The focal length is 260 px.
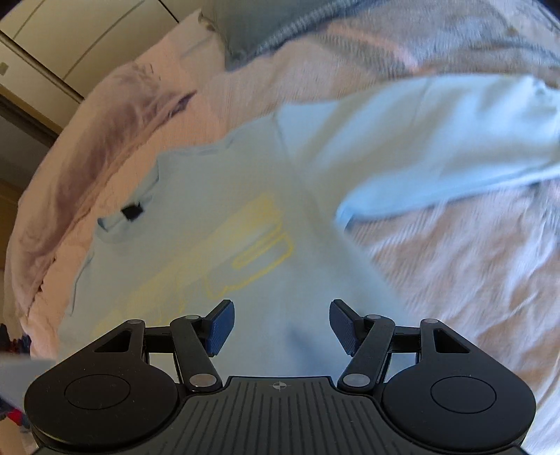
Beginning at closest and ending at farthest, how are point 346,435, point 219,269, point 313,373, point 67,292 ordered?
point 346,435 < point 313,373 < point 219,269 < point 67,292

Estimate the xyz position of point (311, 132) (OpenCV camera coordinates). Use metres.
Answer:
(0.040, -0.120, 0.256)

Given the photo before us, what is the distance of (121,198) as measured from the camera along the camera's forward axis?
1.207ft

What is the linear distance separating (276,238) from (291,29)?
368 millimetres

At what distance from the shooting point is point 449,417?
0.125 ft

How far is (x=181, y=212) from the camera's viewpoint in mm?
296

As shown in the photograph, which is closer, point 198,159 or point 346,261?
point 346,261

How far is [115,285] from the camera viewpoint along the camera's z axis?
0.313 metres

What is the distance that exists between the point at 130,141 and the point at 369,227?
1.485 feet

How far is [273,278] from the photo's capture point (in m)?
0.218

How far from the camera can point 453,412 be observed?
0.039m

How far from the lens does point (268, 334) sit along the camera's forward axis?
0.667 ft

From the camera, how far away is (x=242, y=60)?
35.7cm

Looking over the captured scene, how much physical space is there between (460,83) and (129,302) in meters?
0.477

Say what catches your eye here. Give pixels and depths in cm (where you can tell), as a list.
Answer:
- small dark tag (132,211)
- grey pillow (259,25)
- light blue sweatshirt (196,217): 28.2 cm
- pink blanket (455,280): 15.7 cm

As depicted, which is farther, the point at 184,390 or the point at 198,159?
the point at 198,159

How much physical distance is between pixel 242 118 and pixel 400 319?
0.290 m

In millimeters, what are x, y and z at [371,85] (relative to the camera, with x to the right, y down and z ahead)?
(112, -186, 246)
